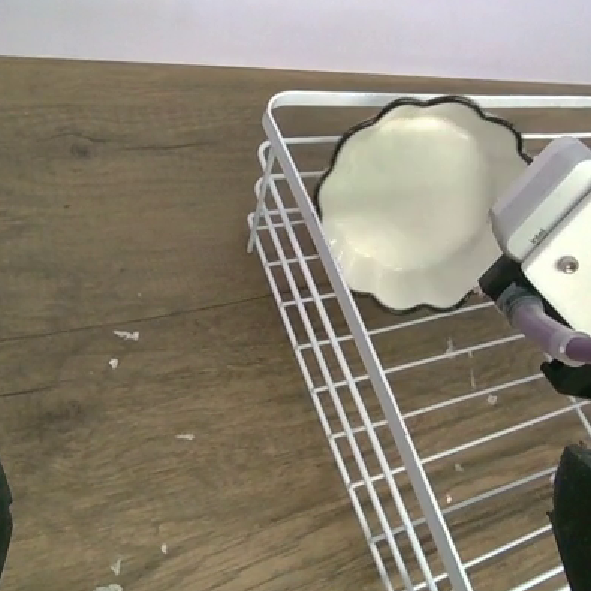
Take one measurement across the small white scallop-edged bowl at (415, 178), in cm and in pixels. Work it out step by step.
True size ≈ 13.7 cm
Opposite edges: (372, 295), (467, 98)
Size in the image = √((467 − 372)² + (295 − 98)²) = 219 px
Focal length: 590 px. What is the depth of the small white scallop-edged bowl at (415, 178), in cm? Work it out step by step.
Distance = focal length × true size / size in the image = 590 × 13.7 / 219 = 36.9 cm
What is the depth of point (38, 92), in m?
0.426
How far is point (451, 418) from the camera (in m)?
0.402
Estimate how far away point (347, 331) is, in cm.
40.9
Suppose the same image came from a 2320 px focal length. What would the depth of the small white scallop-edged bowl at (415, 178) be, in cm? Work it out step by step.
Distance = focal length × true size / size in the image = 2320 × 13.7 / 219 = 145.1 cm
